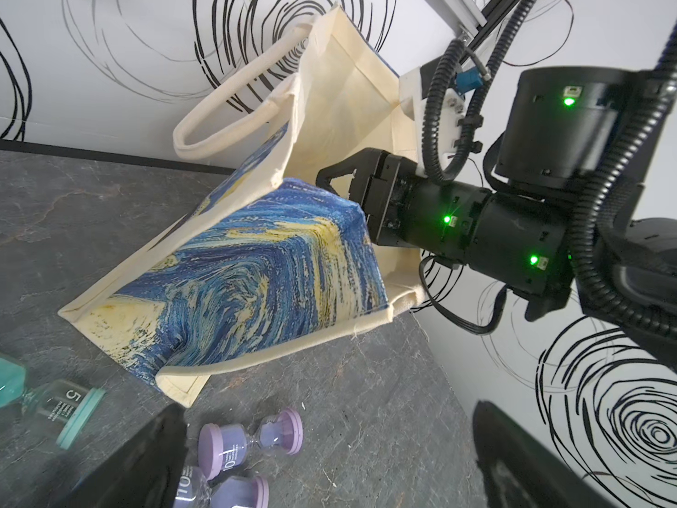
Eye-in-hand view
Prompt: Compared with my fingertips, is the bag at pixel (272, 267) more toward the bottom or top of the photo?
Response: The bag at pixel (272, 267) is closer to the top edge than the fingertips.

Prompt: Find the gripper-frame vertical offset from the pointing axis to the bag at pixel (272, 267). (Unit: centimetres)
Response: Go 4 cm down.

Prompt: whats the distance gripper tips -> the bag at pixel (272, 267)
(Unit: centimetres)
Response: 16 cm away.

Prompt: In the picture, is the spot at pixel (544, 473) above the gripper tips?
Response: No.

